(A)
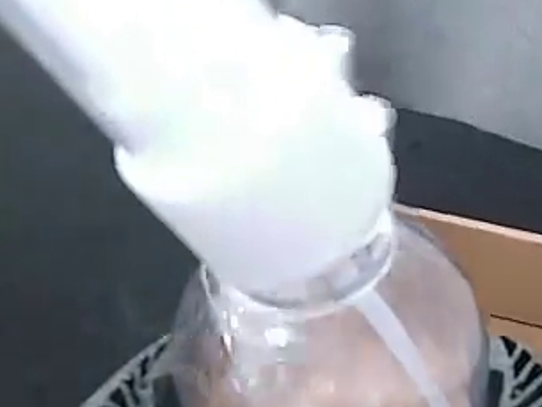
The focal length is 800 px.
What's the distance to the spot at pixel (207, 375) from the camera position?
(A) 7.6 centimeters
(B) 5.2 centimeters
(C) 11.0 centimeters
C
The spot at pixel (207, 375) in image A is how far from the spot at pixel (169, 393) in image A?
0.9 centimeters
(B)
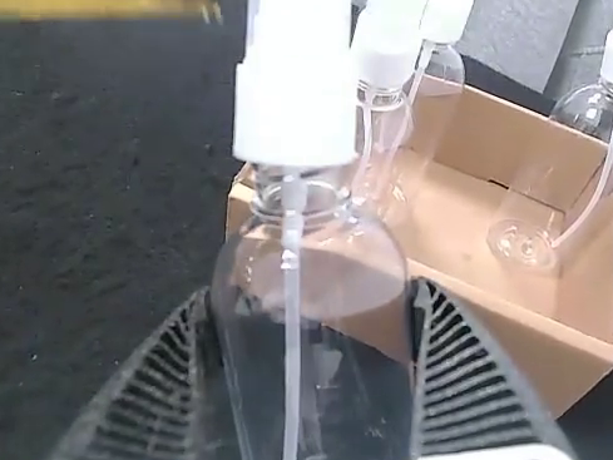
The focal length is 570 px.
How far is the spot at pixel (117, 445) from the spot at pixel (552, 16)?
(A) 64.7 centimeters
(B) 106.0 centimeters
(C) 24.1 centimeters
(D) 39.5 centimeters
A
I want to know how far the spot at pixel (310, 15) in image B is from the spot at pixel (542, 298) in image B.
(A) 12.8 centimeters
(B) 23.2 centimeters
B
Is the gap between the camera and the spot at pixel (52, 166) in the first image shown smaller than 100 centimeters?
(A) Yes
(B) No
A
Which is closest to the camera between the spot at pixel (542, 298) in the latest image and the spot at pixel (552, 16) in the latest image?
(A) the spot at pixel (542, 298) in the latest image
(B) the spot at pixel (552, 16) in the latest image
A
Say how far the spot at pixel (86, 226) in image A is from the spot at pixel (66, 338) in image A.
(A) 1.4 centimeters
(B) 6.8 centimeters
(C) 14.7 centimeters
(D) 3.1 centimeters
B
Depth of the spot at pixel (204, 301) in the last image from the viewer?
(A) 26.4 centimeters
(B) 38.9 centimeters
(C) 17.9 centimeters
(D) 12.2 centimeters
D
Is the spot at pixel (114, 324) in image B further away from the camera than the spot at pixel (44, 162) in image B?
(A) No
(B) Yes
A
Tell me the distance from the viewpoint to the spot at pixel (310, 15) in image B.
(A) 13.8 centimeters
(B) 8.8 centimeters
B
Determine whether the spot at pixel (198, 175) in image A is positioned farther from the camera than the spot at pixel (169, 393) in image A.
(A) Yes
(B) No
B
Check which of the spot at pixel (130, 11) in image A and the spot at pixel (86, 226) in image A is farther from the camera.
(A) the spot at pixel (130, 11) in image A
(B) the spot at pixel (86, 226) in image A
B
